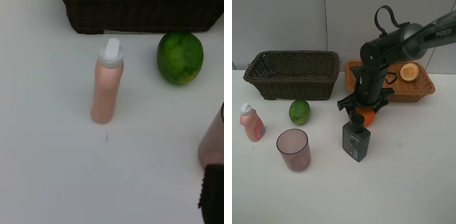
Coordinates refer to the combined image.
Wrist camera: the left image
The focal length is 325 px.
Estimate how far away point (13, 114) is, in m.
0.434
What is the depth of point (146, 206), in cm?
37.3
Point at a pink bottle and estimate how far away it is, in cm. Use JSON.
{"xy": [106, 85], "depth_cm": 36.8}
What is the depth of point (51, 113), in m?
0.439
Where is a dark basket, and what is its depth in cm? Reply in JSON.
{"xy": [148, 4], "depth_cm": 48.0}
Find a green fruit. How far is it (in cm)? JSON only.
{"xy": [180, 57], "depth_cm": 44.2}
